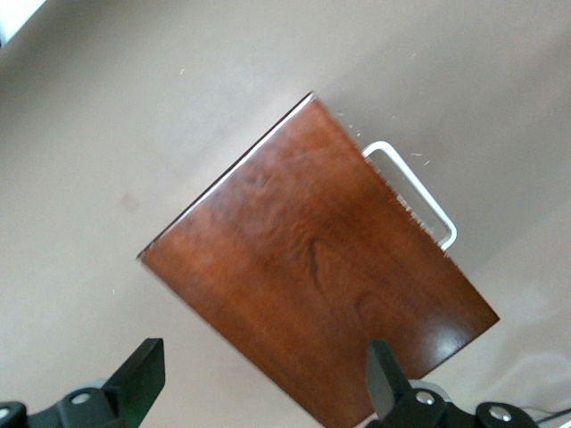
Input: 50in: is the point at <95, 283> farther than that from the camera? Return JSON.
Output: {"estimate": false}
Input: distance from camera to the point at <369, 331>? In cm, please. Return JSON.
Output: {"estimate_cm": 40.3}
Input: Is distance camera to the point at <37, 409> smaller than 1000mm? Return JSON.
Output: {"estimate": true}
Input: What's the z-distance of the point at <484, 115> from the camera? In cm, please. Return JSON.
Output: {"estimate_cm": 54.9}
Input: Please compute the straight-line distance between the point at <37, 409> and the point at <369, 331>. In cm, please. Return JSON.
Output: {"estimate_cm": 68.5}
